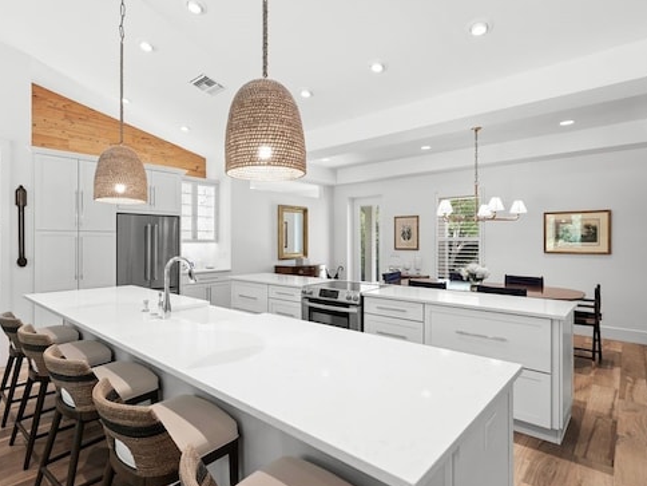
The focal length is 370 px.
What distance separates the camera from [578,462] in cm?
229

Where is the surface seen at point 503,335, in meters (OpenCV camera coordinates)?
(1.22, 0.63, 2.56)

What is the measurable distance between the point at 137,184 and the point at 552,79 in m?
3.21

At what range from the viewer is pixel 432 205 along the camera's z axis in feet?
21.9

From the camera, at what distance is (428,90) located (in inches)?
141

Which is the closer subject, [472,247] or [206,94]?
[206,94]

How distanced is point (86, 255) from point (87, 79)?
6.75 ft

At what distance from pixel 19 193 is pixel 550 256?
675 cm

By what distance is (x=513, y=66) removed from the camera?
10.1ft

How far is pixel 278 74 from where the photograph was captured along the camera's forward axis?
361 centimetres

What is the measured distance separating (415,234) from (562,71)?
4.03m

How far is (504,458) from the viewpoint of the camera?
4.46ft

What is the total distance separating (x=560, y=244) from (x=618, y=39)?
337cm

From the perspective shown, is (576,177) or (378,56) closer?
(378,56)

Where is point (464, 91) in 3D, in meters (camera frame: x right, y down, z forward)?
(1.28, -1.38, 3.50)

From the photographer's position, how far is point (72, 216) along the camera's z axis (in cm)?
425

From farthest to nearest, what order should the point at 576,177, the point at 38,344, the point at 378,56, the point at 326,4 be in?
the point at 576,177 → the point at 378,56 → the point at 326,4 → the point at 38,344

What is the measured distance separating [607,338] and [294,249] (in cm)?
501

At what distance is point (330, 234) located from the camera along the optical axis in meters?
8.07

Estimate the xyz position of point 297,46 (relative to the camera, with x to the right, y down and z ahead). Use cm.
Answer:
(-22, -162, 314)

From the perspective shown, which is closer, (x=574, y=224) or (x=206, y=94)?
(x=206, y=94)

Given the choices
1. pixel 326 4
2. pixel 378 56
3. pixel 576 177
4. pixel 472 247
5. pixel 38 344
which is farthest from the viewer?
pixel 472 247

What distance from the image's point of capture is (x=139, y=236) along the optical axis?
476 cm
